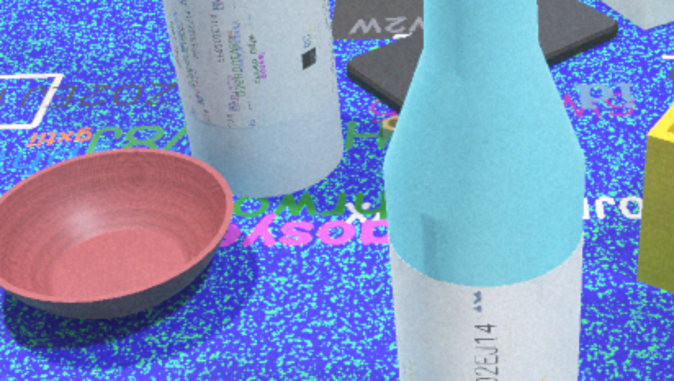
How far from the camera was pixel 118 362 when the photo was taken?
1.702ft

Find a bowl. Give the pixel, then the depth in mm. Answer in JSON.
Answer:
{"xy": [105, 231], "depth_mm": 586}

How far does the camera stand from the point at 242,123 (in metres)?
0.58

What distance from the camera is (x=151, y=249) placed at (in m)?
0.57

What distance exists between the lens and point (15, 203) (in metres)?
0.57

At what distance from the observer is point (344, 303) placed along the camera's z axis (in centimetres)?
53.6

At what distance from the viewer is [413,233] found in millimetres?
361

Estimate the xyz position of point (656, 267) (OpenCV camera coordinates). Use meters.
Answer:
(0.135, 0.032, 0.520)

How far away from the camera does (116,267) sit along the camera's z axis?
0.56 metres

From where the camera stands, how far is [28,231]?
57.1 centimetres

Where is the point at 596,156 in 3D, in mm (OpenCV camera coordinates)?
(128, -17, 610)
